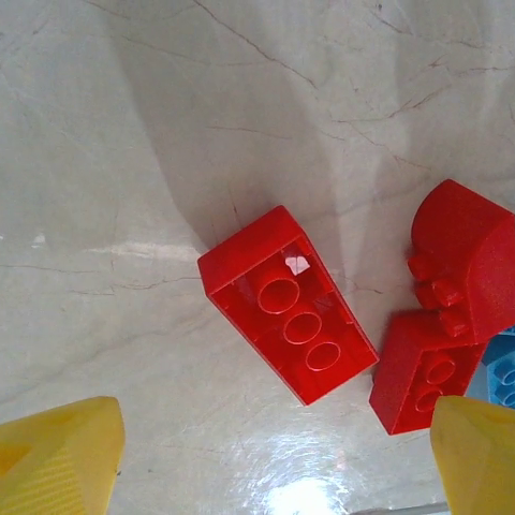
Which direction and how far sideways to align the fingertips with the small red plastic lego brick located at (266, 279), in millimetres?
left 3 mm
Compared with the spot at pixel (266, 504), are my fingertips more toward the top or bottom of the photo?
top
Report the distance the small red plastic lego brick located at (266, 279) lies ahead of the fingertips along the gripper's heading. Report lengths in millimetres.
36 mm
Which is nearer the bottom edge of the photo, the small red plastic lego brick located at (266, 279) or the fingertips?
the fingertips
